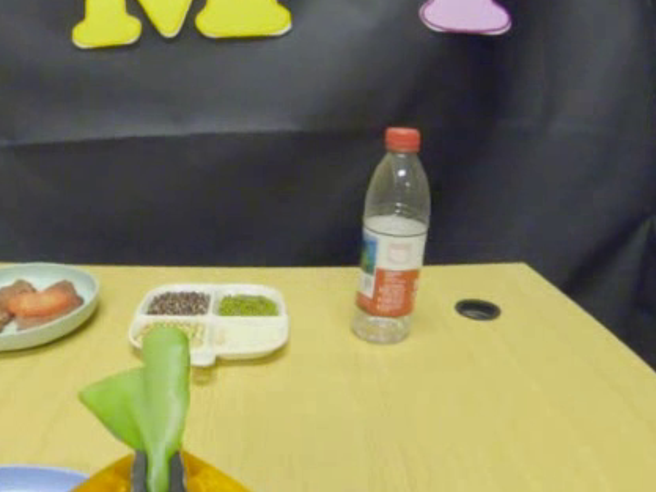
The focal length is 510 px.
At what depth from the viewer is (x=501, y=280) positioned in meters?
0.695

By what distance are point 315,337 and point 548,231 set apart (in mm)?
588

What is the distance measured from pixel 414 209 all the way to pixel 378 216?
37 mm

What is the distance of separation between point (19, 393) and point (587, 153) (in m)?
0.967

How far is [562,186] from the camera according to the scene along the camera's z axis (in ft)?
2.845

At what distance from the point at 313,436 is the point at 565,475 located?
0.210 m

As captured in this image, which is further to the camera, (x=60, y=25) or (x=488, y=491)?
(x=60, y=25)

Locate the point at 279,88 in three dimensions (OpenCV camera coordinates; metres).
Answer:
(-0.066, -0.282, 0.762)

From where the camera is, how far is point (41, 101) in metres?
0.696

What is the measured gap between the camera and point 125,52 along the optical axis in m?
0.703

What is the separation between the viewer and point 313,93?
0.772 meters

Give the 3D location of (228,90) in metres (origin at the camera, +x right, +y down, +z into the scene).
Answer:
(-0.145, -0.280, 0.750)

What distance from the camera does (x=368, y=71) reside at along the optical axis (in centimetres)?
77.3

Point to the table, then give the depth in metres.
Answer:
(417, 433), 0.377 metres

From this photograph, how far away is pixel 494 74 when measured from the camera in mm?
803

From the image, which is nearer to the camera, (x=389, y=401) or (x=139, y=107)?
(x=389, y=401)

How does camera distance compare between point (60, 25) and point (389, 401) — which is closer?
point (389, 401)

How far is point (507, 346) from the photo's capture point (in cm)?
51.6
